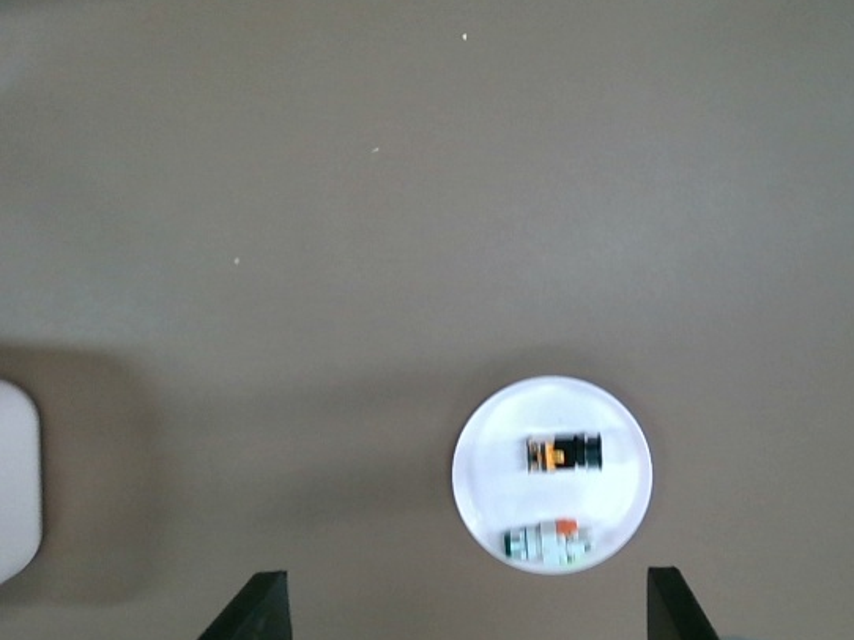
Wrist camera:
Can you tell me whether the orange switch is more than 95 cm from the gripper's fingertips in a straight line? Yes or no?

no

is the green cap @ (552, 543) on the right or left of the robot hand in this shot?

right

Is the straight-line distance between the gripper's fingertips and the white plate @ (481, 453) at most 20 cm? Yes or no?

no

